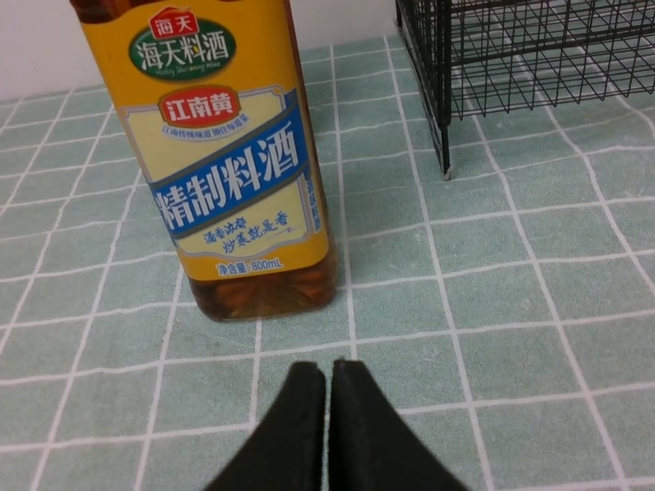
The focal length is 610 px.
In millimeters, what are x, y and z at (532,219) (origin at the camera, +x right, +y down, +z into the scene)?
(115, -14, 350)

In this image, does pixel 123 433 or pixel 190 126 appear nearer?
pixel 190 126

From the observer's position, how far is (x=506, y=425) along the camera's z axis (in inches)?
10.13

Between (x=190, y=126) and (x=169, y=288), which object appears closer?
(x=190, y=126)

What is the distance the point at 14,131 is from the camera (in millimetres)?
527

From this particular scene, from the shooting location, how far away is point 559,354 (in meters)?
0.280

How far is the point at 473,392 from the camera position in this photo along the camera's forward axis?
0.271 meters

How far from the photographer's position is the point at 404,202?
37.9 cm

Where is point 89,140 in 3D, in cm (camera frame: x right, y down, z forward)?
(-19.2, -8.4, 49.5)

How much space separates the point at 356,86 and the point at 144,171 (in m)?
0.280

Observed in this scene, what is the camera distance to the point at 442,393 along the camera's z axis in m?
0.273

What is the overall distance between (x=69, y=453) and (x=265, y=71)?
190mm

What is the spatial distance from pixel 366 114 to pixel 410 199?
111mm

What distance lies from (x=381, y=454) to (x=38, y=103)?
1.884ft

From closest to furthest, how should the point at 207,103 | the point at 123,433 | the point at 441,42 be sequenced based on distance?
the point at 207,103 < the point at 123,433 < the point at 441,42

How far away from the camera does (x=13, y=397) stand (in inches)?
11.99

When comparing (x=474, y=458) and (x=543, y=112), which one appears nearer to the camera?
(x=474, y=458)

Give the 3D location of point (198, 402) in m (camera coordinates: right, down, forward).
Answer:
(-0.060, 0.074, 0.288)

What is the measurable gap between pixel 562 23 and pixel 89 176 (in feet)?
1.289

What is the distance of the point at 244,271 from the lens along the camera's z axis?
29.7 cm

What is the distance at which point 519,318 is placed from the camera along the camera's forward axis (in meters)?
0.299

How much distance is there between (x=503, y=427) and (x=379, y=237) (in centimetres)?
13.5

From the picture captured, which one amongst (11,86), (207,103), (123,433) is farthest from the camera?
(11,86)
